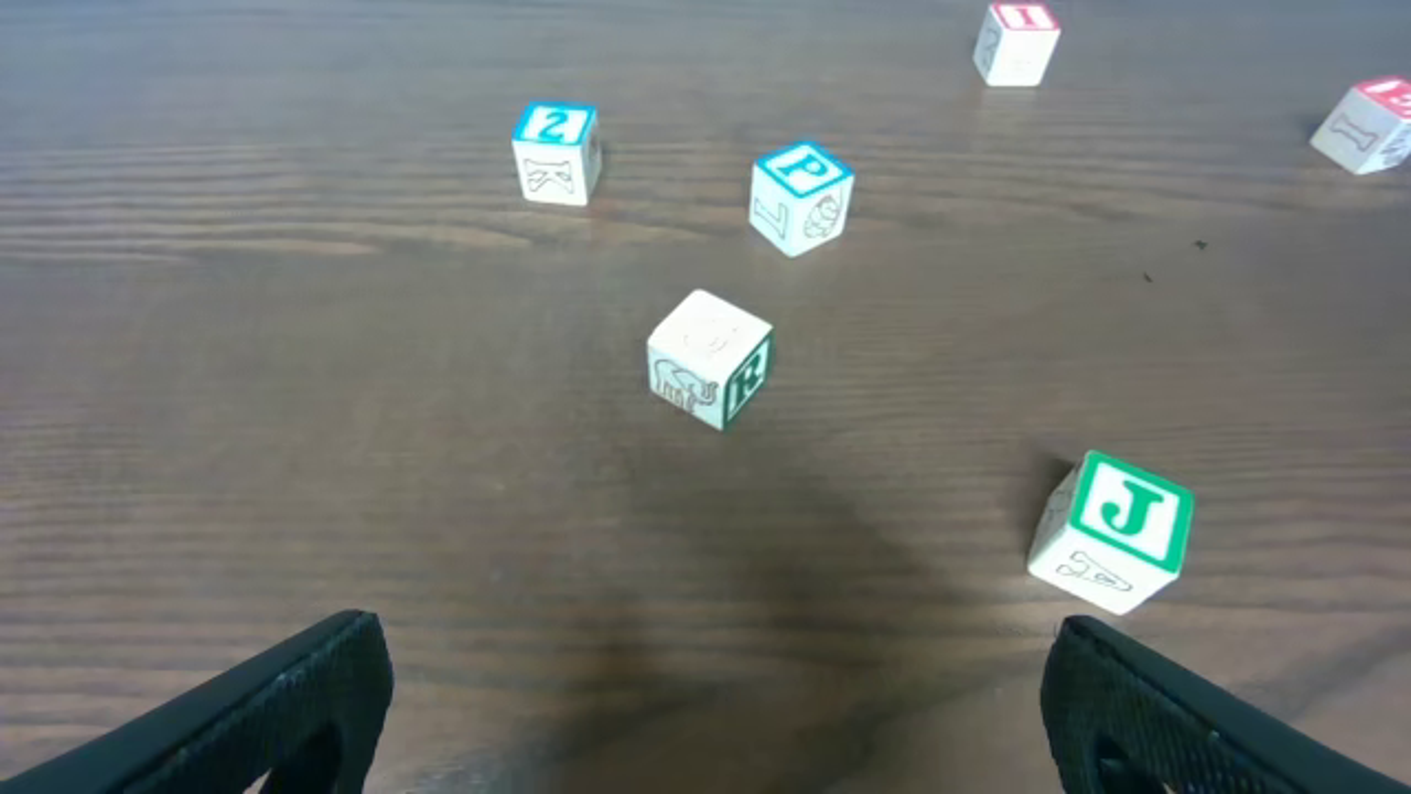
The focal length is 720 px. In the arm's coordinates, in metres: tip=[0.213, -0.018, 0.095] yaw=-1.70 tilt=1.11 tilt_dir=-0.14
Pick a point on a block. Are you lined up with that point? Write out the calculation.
Block: at (1114, 526)
Going straight down, the gripper lands at: (694, 788)
Gap right in the picture ≈ 0.112 m
Gap up in the picture ≈ 0.059 m
Picture right, in the arm's axes = (cos(yaw), sin(yaw)) = (cos(-1.70), sin(-1.70)) = (-0.129, -0.992)
Picture up, in the arm's axes = (-sin(yaw), cos(yaw)) = (0.992, -0.129)
Move = gap right × picture right + gap up × picture up = 0.112 × (-0.129, -0.992) + 0.059 × (0.992, -0.129) = (0.044, -0.119) m
Target = tip + move = (0.213, -0.018) + (0.044, -0.119) = (0.257, -0.137) m
Length of the move = √(0.044² + (-0.119)²) = 0.127 m
Lined up (within 0.02 m)? 0.127 ≥ 0.02, so no
